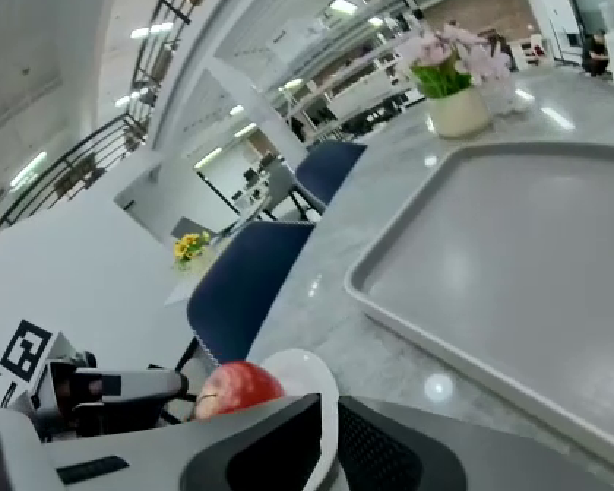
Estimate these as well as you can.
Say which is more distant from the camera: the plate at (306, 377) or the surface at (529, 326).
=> the plate at (306, 377)
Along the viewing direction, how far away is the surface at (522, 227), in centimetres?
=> roughly 14.5 centimetres
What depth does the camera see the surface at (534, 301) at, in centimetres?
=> roughly 10.2 centimetres
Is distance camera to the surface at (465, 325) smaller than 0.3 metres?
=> yes
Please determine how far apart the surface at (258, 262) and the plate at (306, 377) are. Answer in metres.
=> roughly 0.325 metres
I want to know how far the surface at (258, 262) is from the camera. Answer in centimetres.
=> roughly 48.5 centimetres
